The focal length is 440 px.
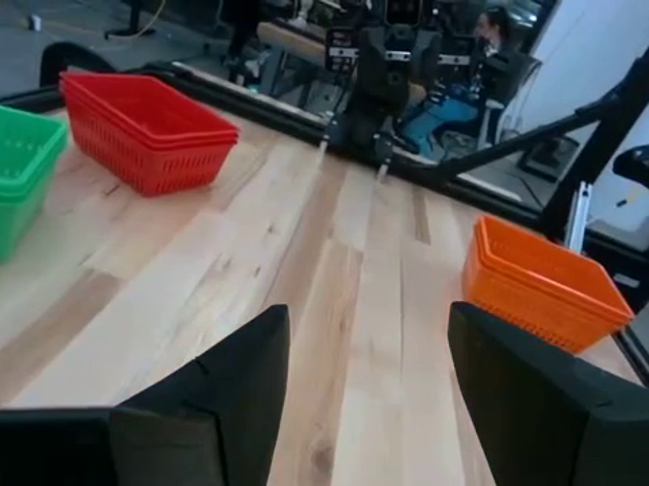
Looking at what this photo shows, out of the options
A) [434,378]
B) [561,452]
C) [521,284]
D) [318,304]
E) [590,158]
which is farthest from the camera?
[590,158]

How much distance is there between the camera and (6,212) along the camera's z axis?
272mm

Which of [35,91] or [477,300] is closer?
[477,300]

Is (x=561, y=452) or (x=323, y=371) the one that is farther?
(x=323, y=371)

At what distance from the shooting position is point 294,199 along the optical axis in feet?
1.791

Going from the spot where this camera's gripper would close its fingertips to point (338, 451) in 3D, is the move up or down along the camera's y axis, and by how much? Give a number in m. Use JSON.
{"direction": "down", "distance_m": 0.108}

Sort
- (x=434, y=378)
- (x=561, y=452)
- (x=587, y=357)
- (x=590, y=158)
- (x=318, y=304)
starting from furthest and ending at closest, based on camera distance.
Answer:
1. (x=590, y=158)
2. (x=587, y=357)
3. (x=318, y=304)
4. (x=434, y=378)
5. (x=561, y=452)

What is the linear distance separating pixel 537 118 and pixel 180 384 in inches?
167.54

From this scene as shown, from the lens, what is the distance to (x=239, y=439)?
0.221 feet

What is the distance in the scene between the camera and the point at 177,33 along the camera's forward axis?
4.931 metres

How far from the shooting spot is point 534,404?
6.8 centimetres

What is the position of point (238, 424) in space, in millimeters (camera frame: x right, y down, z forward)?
(-13, 28, 66)

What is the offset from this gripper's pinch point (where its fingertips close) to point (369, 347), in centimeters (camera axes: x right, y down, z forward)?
(2.6, 6.6, 25.0)

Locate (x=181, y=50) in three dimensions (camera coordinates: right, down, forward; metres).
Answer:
(-1.441, -1.946, 4.434)

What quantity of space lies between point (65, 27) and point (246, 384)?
4.413 meters

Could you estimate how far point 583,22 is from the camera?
11.168 feet

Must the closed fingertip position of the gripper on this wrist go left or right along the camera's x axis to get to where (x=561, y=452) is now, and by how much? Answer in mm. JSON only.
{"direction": "right", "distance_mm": 23}

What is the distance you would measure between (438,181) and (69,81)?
56.2cm

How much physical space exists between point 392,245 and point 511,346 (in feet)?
1.497

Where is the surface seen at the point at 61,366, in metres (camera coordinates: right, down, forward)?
(-0.153, 0.072, 0.252)

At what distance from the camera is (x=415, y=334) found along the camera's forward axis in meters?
0.397

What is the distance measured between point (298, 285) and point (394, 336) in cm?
9.7

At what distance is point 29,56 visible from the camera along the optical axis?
2.890 meters

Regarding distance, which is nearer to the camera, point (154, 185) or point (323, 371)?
point (323, 371)

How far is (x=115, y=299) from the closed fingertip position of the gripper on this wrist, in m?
0.257

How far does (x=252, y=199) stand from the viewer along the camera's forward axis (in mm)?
511

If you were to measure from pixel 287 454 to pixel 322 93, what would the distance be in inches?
139.72
